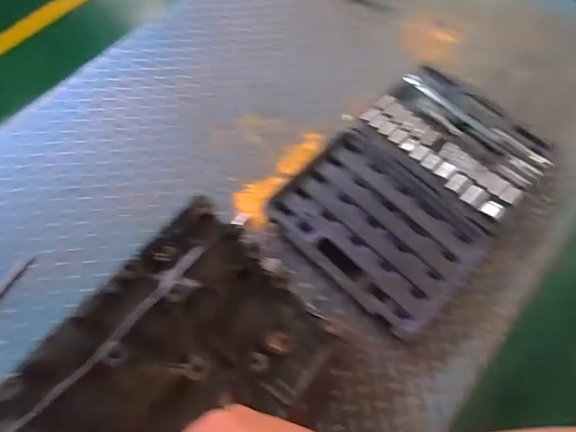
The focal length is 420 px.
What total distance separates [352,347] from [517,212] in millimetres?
456

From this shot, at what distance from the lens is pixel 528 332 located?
5.498 feet

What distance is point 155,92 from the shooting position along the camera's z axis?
39.00 inches

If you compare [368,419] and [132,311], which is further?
[368,419]

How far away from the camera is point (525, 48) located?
98.1cm

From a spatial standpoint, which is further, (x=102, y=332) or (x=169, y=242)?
(x=169, y=242)

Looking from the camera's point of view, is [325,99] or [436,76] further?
[325,99]

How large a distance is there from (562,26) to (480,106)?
0.24 meters

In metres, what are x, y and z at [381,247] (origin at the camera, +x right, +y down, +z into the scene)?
(0.179, 0.061, 0.794)

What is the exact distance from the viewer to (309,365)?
21.80 inches

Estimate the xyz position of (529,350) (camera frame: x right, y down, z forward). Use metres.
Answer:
(0.961, 0.536, 1.657)

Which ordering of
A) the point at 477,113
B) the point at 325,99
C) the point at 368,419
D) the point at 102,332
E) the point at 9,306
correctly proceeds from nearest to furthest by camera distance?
the point at 102,332 < the point at 368,419 < the point at 9,306 < the point at 477,113 < the point at 325,99

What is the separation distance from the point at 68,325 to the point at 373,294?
0.51m

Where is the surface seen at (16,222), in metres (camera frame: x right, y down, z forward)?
(-0.591, 0.013, 0.908)

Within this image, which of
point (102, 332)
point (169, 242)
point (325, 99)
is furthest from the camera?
point (325, 99)

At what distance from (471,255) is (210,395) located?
0.56 m

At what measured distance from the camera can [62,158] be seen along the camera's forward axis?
901 millimetres

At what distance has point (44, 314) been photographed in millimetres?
824

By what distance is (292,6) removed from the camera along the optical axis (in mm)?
1122

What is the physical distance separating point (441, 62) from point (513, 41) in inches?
6.92

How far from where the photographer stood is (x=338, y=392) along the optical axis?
0.72m

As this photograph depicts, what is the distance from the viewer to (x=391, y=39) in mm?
1148

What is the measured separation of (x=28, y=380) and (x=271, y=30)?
100.5cm
